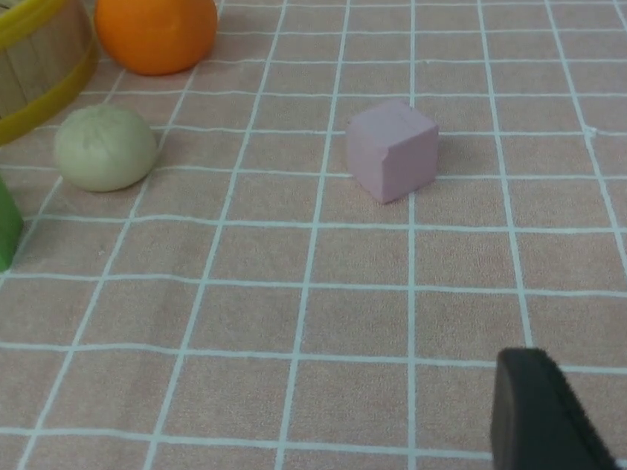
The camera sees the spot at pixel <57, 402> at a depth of 28 centimeters.
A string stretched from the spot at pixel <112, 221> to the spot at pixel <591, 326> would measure 24 centimeters.
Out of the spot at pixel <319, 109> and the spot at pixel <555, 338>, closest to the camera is the spot at pixel <555, 338>.
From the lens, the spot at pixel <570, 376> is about 27 centimeters away.
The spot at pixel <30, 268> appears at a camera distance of 34 centimeters.
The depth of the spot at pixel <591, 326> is 29 centimeters.
